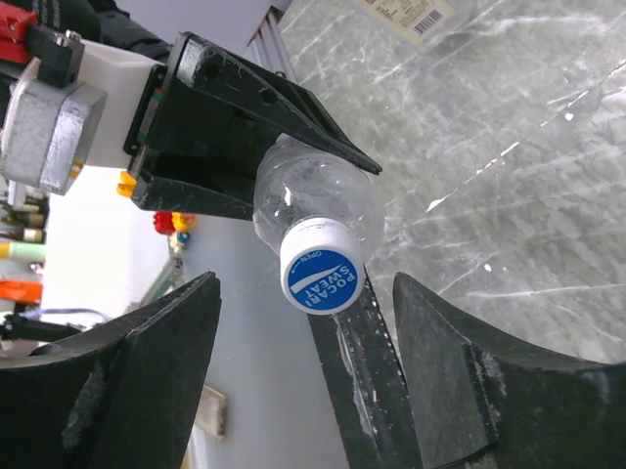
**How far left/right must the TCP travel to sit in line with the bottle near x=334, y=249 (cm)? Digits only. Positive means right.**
1.0

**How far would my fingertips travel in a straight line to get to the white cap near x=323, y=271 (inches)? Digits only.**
0.6

